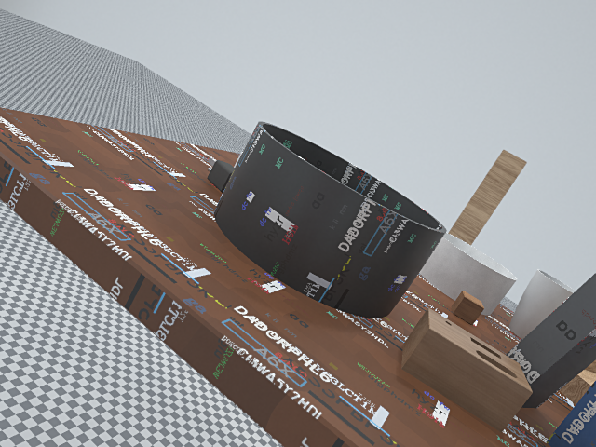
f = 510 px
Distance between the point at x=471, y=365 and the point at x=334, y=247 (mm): 134
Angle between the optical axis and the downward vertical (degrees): 76
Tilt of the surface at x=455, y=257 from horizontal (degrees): 89
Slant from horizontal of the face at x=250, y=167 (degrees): 90
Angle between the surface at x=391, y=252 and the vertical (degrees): 1
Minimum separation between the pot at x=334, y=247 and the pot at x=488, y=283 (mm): 152
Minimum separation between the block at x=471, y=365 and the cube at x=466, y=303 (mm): 191
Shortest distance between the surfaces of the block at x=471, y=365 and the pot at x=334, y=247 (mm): 33
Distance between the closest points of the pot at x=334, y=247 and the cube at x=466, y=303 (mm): 113
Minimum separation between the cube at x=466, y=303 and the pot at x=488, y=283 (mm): 46
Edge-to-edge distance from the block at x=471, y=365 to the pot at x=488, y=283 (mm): 264
